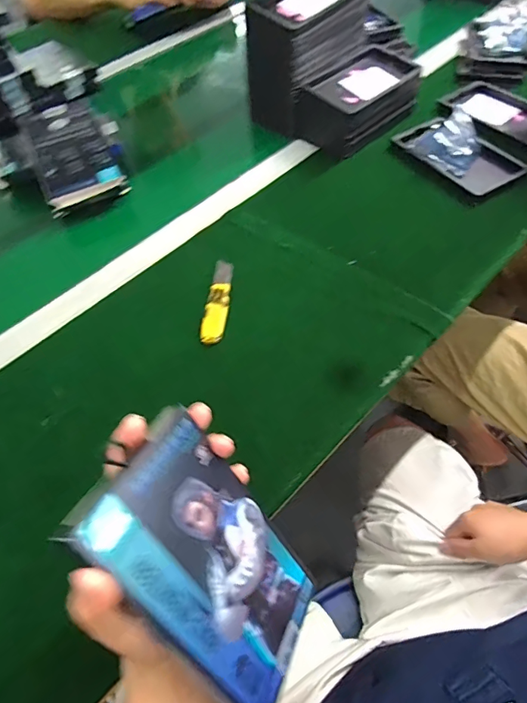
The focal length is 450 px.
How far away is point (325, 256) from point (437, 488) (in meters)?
0.36

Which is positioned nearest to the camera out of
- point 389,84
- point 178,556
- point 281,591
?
point 178,556

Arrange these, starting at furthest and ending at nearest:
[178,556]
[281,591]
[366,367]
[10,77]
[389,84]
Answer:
[10,77] > [389,84] > [366,367] > [281,591] > [178,556]

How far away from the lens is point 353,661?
17.92 inches

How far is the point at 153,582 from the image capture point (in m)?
0.22

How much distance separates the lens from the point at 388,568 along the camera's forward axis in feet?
1.80

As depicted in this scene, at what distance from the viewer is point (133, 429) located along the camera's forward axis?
9.74 inches

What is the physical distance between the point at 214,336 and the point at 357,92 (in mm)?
412

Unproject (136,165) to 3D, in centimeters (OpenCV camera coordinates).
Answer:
(-38.1, -55.6, 133.9)

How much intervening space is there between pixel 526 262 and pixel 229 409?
2.521 ft

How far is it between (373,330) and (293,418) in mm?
125

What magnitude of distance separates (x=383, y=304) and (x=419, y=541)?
0.945ft

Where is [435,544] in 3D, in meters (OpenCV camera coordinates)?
(0.200, 0.225, 0.524)

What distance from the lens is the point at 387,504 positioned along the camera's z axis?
2.026ft

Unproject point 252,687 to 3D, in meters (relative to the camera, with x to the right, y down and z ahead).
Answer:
(-0.006, 0.187, 0.249)

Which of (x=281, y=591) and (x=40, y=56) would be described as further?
(x=40, y=56)

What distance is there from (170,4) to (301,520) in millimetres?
1055

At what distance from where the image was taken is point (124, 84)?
123.4 centimetres

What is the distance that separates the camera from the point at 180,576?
23.4cm

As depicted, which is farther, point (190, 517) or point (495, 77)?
point (495, 77)

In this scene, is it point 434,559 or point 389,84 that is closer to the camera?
point 434,559

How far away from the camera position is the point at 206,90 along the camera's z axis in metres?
1.42

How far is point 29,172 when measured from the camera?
60.4 centimetres
